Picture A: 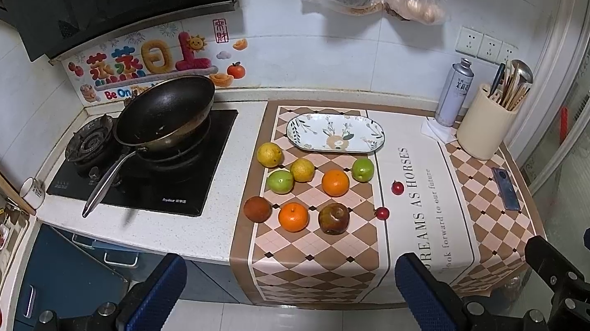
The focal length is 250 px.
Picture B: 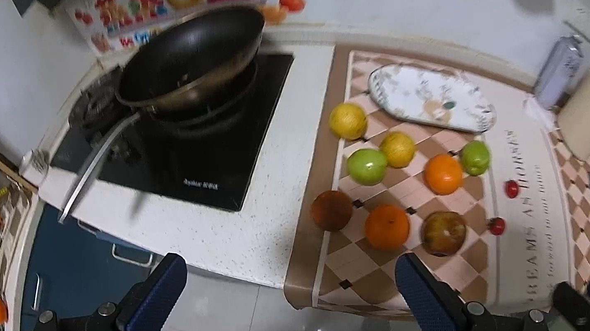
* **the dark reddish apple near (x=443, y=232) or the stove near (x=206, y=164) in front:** dark reddish apple
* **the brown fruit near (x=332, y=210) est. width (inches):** 2.3
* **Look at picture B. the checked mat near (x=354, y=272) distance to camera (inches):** 12.7
